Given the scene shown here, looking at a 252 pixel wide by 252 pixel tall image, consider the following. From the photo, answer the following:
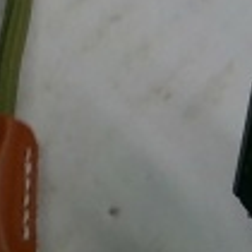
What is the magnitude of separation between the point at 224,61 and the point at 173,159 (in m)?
0.034

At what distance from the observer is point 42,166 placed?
123mm

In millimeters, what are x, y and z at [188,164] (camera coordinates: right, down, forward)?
(14, 9, 131)

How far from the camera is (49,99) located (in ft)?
0.432

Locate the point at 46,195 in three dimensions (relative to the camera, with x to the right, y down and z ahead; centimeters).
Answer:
(-1.8, 1.6, 11.9)

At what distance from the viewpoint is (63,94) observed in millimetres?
133

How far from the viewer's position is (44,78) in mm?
135

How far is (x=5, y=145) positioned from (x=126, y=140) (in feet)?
0.110

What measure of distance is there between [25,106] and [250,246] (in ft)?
0.200

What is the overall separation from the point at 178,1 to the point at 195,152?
0.048m

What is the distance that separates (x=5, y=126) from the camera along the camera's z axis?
110 millimetres

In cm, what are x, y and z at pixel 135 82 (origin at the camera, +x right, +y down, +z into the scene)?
(0.2, -1.1, 14.0)

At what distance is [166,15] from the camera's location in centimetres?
15.3

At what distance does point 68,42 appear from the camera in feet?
0.465

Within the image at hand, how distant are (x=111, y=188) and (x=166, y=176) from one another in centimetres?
1.4

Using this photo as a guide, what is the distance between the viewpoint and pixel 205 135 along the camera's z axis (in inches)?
5.35

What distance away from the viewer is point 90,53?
14.1cm
